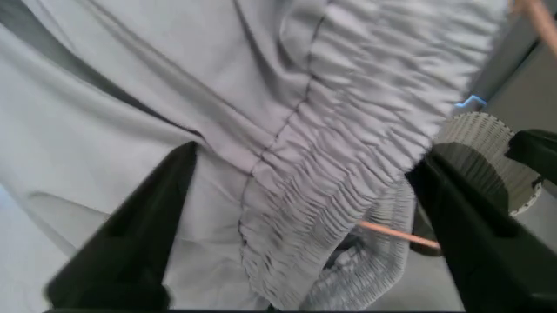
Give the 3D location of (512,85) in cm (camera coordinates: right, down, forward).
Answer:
(127.0, -39.4, 149.7)

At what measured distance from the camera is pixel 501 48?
1.526 m

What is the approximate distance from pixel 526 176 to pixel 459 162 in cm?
32.7

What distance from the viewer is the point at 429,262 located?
117.2 cm

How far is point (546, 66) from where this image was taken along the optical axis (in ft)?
4.398

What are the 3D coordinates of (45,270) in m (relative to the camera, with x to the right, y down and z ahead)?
(-0.937, 0.457, 1.131)

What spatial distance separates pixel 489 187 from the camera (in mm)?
1084

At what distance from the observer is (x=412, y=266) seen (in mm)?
1154

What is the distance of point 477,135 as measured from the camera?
112.6 centimetres

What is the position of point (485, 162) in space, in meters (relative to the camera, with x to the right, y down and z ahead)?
(0.834, 0.014, 1.114)

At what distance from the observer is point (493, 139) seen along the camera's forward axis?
107.3cm

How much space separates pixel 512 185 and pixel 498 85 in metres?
0.999

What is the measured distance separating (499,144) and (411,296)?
0.668 meters

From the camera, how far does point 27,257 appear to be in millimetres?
1162

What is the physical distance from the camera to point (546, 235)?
4.063 ft
